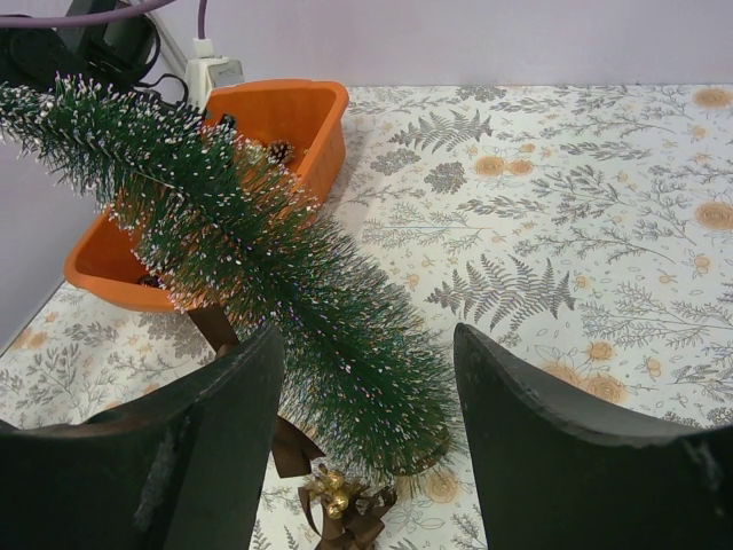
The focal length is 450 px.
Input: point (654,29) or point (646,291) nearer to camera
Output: Point (646,291).
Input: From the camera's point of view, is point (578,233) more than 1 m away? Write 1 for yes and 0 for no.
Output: 0
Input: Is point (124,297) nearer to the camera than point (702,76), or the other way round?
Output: Point (124,297).
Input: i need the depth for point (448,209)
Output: 0.581 m.
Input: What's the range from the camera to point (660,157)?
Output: 0.540 m.
